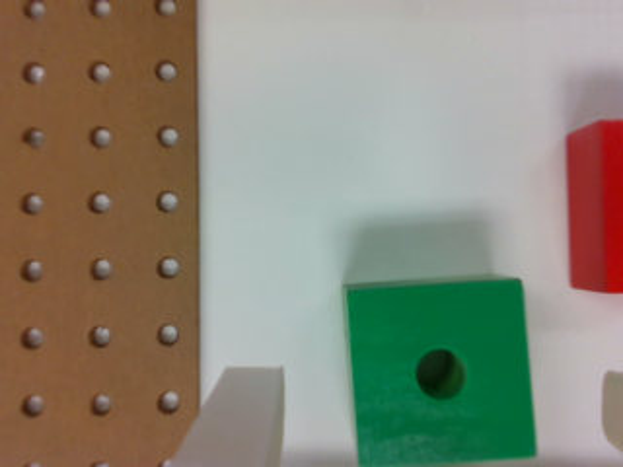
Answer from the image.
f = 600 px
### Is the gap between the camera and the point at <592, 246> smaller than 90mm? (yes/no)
no

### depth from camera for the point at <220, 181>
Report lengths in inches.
approximately 9.2in

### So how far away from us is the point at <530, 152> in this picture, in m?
approximately 0.234m

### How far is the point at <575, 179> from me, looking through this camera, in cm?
approximately 22.7cm

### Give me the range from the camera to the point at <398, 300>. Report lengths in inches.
approximately 8.1in

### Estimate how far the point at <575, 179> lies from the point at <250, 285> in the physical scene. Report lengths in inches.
approximately 5.1in

